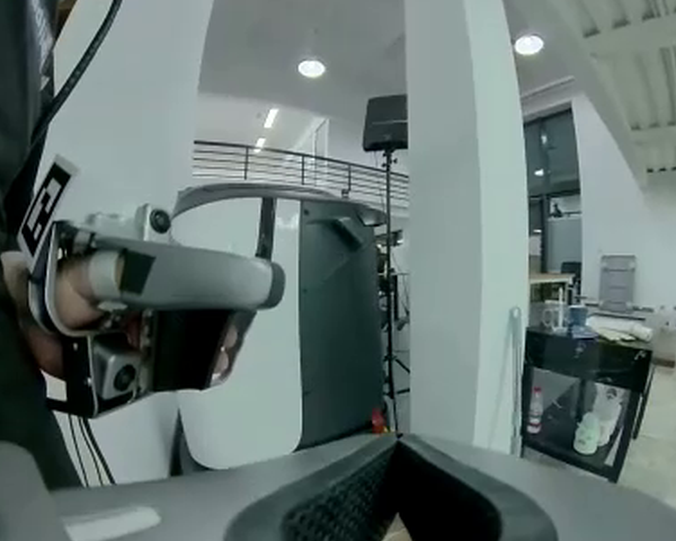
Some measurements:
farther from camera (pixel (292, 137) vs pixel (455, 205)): pixel (292, 137)
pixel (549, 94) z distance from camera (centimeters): 431
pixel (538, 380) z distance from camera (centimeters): 89
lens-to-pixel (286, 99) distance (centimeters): 608
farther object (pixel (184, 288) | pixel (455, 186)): pixel (455, 186)
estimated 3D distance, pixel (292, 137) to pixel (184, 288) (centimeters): 792
